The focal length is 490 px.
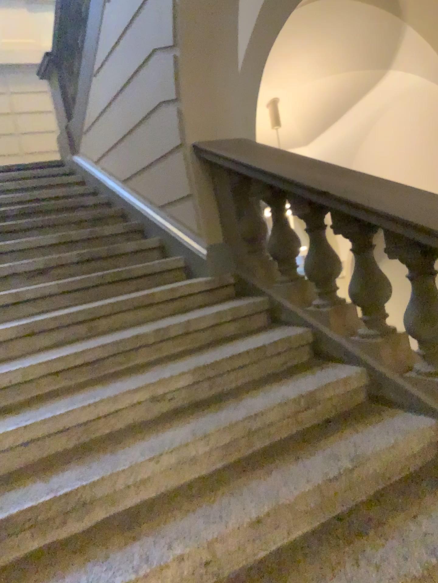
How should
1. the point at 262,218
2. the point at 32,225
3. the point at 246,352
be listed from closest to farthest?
the point at 246,352 → the point at 262,218 → the point at 32,225

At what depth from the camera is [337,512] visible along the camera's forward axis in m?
1.62

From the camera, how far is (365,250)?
2064 mm

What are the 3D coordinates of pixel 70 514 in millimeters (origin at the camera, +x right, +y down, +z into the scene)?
(-456, 712, 1520)

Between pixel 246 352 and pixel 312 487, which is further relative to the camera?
pixel 246 352

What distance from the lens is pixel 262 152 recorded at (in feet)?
8.61

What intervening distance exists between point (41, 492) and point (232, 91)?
243 centimetres

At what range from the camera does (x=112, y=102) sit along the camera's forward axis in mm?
3736

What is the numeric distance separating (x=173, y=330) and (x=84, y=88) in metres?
2.90

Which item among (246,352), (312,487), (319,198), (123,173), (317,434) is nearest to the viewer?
(312,487)

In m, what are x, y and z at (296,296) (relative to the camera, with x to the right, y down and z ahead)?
(0.40, 0.06, 2.51)

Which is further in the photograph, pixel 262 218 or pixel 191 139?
pixel 191 139

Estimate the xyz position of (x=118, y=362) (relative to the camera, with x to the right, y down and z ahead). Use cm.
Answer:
(-45, 35, 224)

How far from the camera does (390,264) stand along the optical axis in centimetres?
192

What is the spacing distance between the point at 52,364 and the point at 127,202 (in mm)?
1902

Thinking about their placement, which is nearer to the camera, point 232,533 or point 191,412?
point 232,533

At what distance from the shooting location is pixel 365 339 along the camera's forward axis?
85.0 inches

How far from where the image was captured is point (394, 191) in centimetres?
195

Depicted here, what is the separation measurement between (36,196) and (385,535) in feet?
12.3

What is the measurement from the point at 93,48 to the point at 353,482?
3789mm

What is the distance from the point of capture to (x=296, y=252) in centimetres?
254

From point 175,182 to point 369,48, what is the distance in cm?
259

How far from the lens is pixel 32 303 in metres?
2.67
